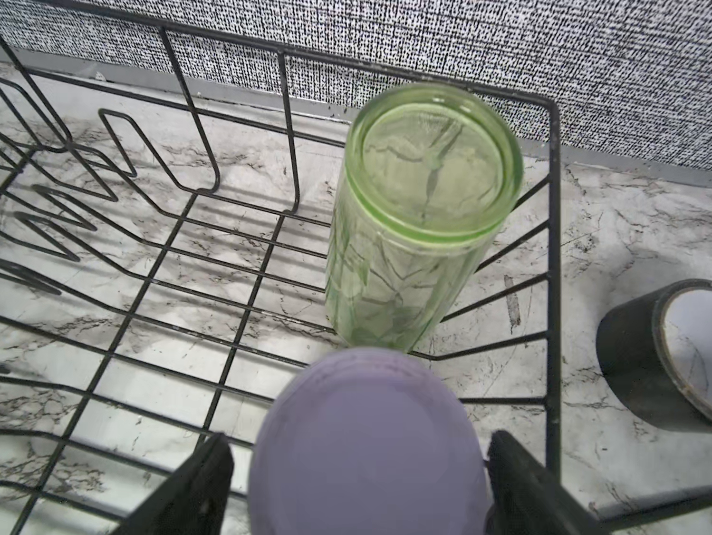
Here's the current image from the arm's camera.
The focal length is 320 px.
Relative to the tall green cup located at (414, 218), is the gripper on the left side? Yes.
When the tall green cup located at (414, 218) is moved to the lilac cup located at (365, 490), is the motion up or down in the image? Down.
